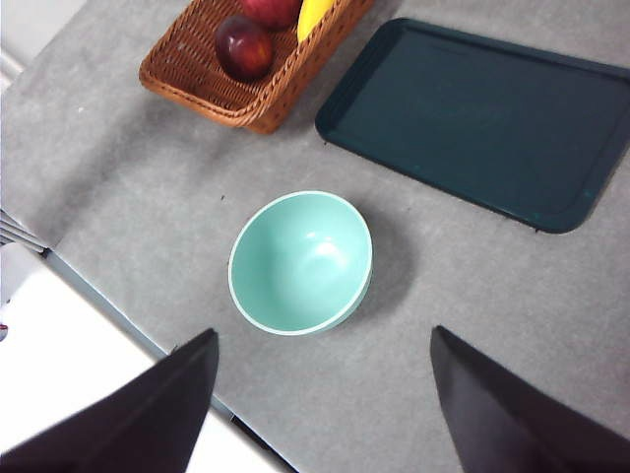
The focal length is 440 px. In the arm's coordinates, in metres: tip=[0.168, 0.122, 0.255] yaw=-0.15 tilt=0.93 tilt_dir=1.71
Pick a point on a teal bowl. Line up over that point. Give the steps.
Teal bowl: at (300, 263)
Spot straight below the gripper: (436, 428)
Gap right in the picture: about -0.104 m
Gap up in the picture: about 0.139 m
Picture right, in the arm's axes = (cos(yaw), sin(yaw)) = (cos(-0.15), sin(-0.15)) = (0.989, -0.149)
Picture up, in the arm's axes = (-sin(yaw), cos(yaw)) = (0.149, 0.989)
Move = gap right * picture right + gap up * picture up = -0.104 * (0.989, -0.149) + 0.139 * (0.149, 0.989) = (-0.082, 0.153) m
New position = tip + move = (0.168, 0.122) + (-0.082, 0.153) = (0.086, 0.275) m
Distance to move = sqrt((-0.082)^2 + 0.153^2) = 0.174 m
Lined up before the move (within 0.02 m)? 0.174 >= 0.02, so no
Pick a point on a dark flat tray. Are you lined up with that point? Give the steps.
Dark flat tray: at (482, 118)
Spot straight below the gripper: (436, 428)
Gap right in the picture: about 0.073 m
Gap up in the picture: about 0.255 m
Picture right, in the arm's axes = (cos(yaw), sin(yaw)) = (cos(-0.15), sin(-0.15)) = (0.989, -0.149)
Picture up, in the arm's axes = (-sin(yaw), cos(yaw)) = (0.149, 0.989)
Move = gap right * picture right + gap up * picture up = 0.073 * (0.989, -0.149) + 0.255 * (0.149, 0.989) = (0.110, 0.241) m
New position = tip + move = (0.168, 0.122) + (0.110, 0.241) = (0.278, 0.363) m
Distance to move = sqrt(0.110^2 + 0.241^2) = 0.265 m
Lined up (within 0.02 m)? 0.265 >= 0.02, so no
